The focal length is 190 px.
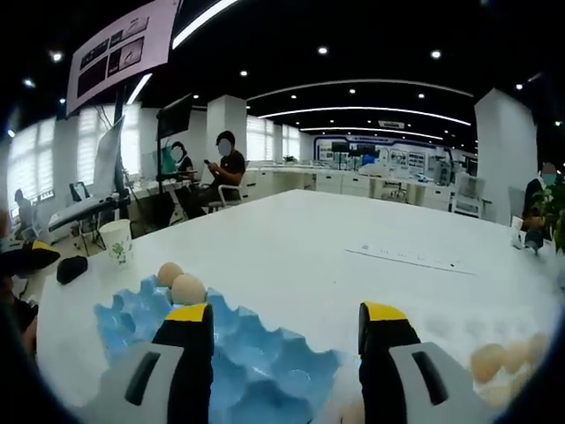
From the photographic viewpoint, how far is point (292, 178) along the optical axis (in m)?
3.73

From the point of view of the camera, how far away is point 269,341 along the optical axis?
5.23 inches

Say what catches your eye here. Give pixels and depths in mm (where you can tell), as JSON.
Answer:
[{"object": "paper cup", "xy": [116, 243]}, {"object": "white tray", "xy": [446, 329]}, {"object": "blue tray", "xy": [252, 357], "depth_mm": 112}]

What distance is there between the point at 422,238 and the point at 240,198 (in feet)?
6.39

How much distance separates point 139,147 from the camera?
319.5cm

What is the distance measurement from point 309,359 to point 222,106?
4.67 meters

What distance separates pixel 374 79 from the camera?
8.814ft

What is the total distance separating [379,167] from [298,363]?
9.725 feet

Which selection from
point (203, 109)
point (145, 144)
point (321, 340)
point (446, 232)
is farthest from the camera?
point (203, 109)

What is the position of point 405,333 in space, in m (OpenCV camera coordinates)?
(0.057, 0.055, 0.063)

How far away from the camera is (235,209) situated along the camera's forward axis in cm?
65.4

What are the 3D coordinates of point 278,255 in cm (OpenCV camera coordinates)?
(-1.3, 6.7, 34.0)

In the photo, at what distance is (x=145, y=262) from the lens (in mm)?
284

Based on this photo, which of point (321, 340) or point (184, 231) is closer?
point (321, 340)

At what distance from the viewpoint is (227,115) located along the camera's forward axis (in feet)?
12.12

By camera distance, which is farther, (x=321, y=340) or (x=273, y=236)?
(x=273, y=236)

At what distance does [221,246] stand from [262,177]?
300.6 cm

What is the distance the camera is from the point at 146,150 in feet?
10.97
